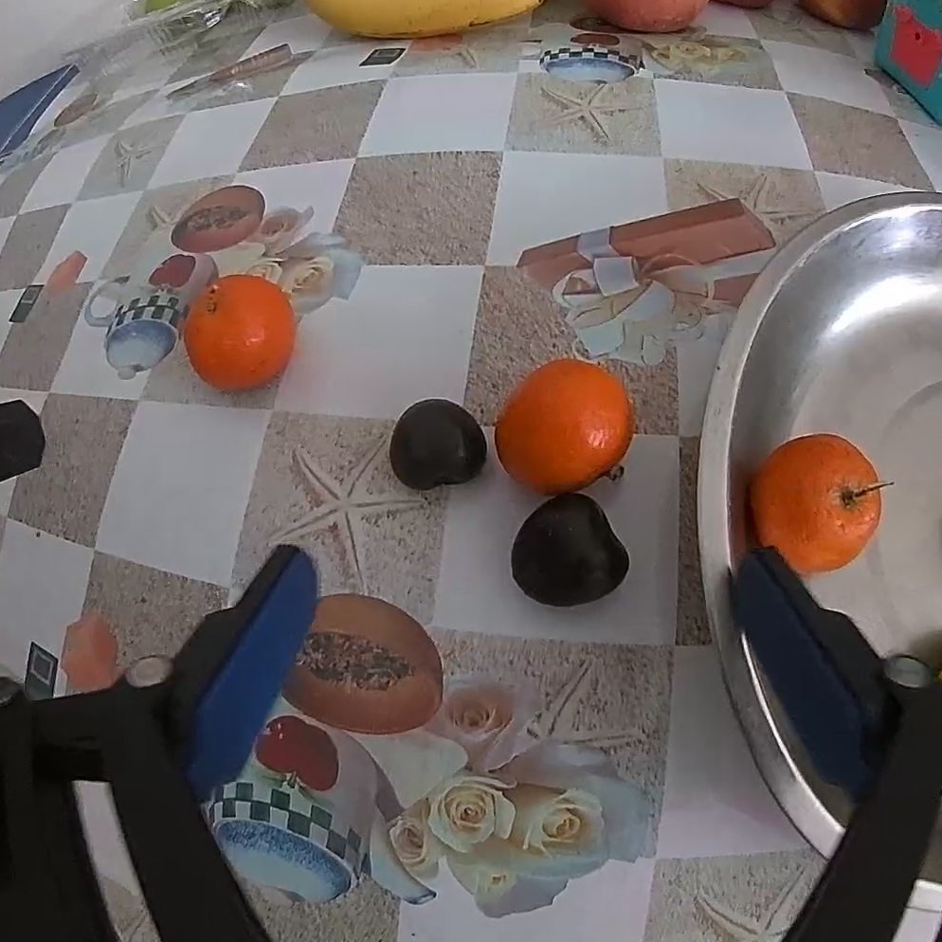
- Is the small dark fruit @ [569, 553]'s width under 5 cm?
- yes
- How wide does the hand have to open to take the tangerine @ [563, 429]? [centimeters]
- Just about 3.2 cm.
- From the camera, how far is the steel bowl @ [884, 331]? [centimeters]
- That's 17.4 cm.
